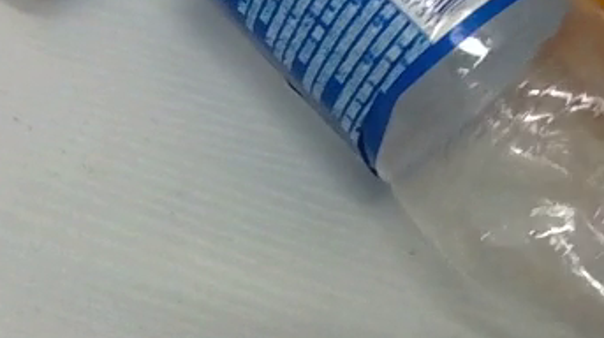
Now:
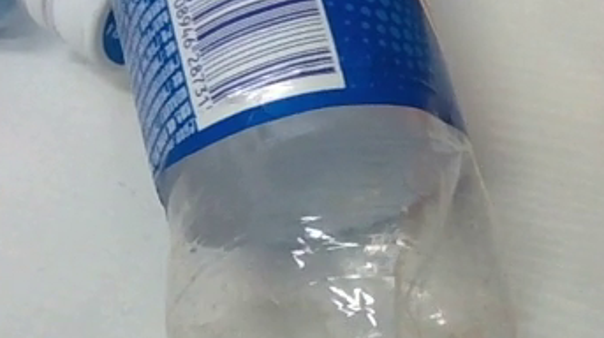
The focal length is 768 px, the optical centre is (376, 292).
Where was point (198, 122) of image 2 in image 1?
moved
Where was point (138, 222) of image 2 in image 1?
[48, 155]
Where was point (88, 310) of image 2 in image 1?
[1, 242]
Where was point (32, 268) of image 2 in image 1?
out of view
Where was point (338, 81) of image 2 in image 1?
moved
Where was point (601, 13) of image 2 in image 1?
hidden
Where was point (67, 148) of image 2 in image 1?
out of view
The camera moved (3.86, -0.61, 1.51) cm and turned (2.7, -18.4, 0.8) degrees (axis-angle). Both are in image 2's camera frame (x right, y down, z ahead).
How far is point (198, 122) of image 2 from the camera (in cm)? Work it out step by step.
Same point in image 1: it moved, so can't triangulate
Depth by eye ~ 12.0 cm
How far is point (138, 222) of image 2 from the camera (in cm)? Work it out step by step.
Same point in image 1: (48, 155)
Lens distortion: small
With the camera's turn undone = (48, 155) rotated by (-2.7, 18.4, -0.8) degrees = (312, 204)
Disparity in x = 312 - 138 = 174 px
Pixels from centre = 312 - 376 = -64 px
Depth = (focal length * move right - pixels from centre * move ahead) / disparity = (768 * 3.86 - (-64) * 1.51) / 174 = (2964.48 - (-96.64)) / 174 = 3061.12 / 174 = 17.6 cm
